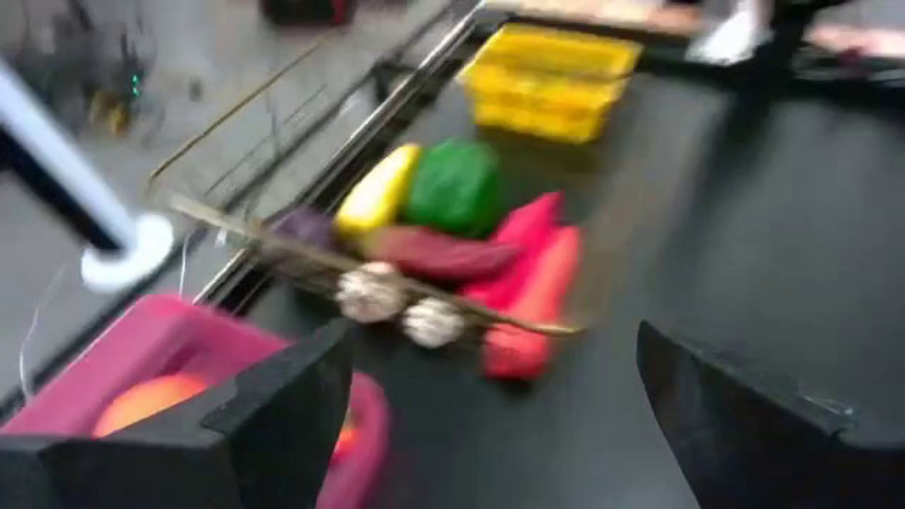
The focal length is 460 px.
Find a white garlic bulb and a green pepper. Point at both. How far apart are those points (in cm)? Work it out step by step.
White garlic bulb: pixel (369, 296), depth ≈ 32.3 cm
Green pepper: pixel (454, 195), depth ≈ 33.9 cm
Difference in the image plane ≈ 9.4 cm
Depth difference = 33.9 − 32.3 = 1.6 cm
Distance = √(difference in the image plane² + depth difference²) = √(9.4² + 1.6²) = 9.5 cm
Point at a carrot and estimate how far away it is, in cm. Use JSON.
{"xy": [516, 348], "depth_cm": 29.3}
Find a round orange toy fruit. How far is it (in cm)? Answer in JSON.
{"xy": [164, 390], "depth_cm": 25.3}
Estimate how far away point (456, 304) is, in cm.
32.7
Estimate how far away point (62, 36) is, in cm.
251.8
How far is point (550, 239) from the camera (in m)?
0.360
